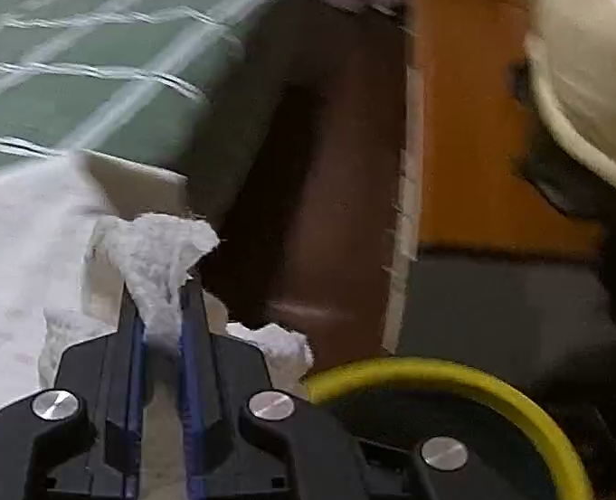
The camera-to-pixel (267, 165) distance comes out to 1.93 meters.
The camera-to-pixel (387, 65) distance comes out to 2.40 meters.
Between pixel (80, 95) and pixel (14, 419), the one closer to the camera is pixel (14, 419).
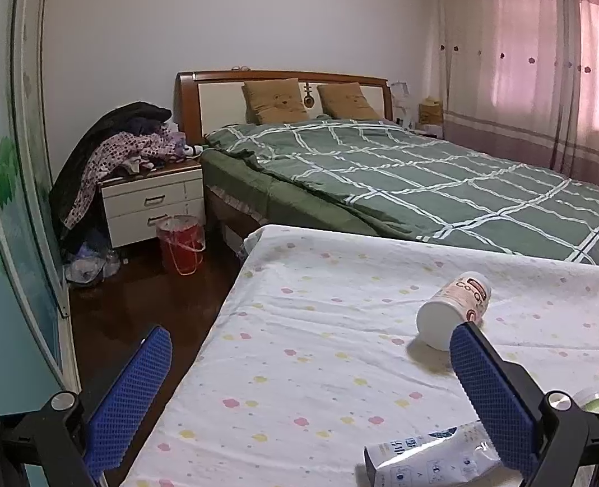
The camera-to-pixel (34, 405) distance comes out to 0.48 meters.
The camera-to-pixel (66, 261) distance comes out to 1.58 meters.
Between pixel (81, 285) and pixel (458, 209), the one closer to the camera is pixel (458, 209).
